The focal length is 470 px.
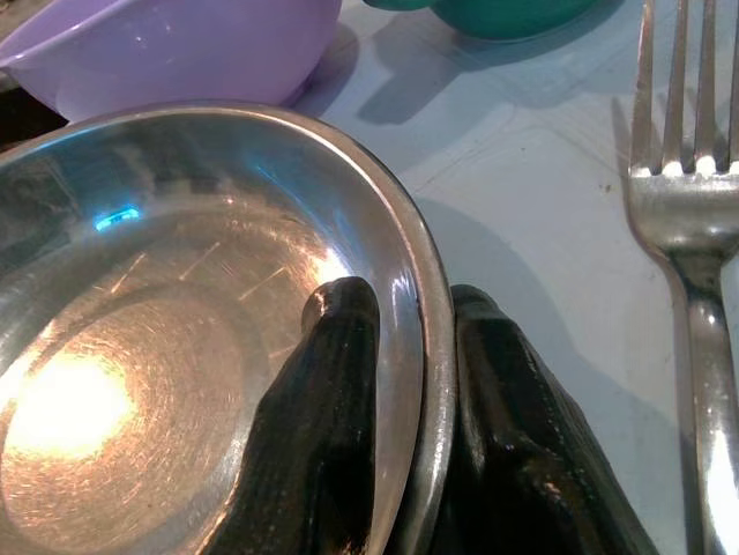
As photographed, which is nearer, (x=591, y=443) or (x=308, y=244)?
(x=591, y=443)

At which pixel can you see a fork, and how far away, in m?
(692, 220), 0.103 m

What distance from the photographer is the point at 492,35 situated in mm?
166

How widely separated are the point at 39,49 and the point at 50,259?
0.07 meters

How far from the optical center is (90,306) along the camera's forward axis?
0.15 meters

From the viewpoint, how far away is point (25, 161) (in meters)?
0.15

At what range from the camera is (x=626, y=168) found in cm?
12.0

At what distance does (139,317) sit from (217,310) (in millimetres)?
27

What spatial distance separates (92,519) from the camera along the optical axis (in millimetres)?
109

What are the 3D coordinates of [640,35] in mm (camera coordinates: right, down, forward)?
(82, -71, 142)

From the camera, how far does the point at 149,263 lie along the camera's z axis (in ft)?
0.51

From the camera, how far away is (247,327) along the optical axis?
131 millimetres

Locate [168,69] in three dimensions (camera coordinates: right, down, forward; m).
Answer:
(-0.060, -0.059, 0.138)

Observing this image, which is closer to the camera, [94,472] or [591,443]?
[591,443]

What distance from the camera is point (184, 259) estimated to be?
15.3 centimetres

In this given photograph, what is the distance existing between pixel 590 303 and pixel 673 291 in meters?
0.02

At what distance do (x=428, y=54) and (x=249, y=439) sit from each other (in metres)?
0.17

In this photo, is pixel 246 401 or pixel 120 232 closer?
pixel 246 401
